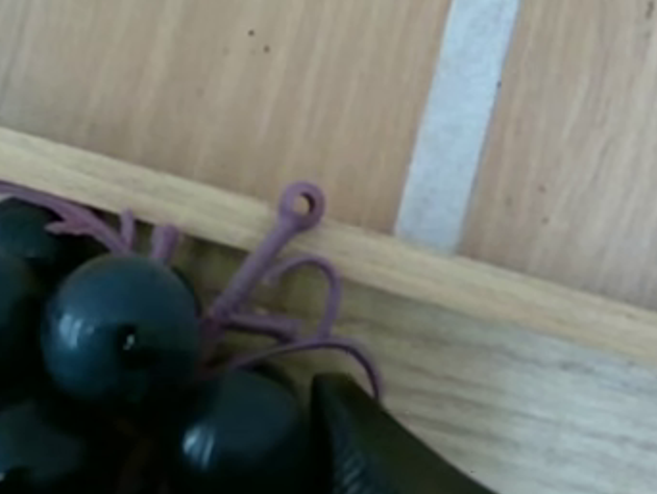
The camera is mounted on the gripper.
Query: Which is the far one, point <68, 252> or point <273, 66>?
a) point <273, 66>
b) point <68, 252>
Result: a
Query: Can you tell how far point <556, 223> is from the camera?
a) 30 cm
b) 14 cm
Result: b
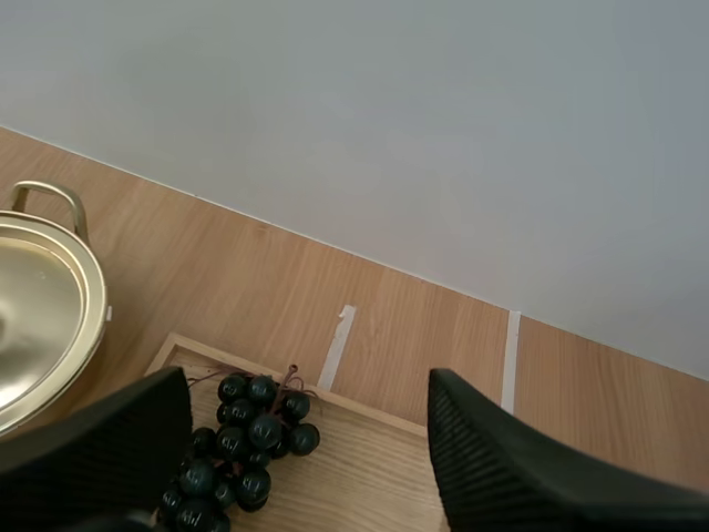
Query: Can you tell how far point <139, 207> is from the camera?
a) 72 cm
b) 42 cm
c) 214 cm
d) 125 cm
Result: b
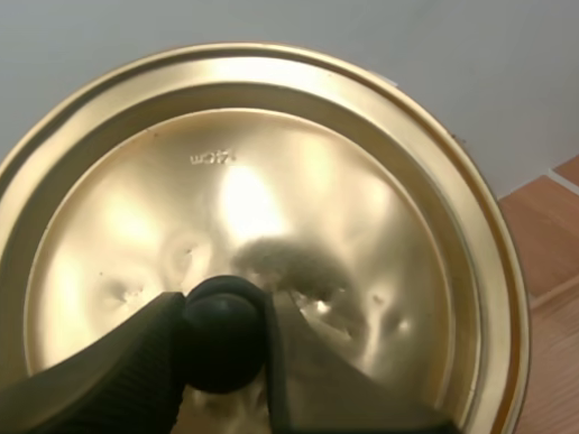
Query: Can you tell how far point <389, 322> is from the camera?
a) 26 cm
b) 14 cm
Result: b
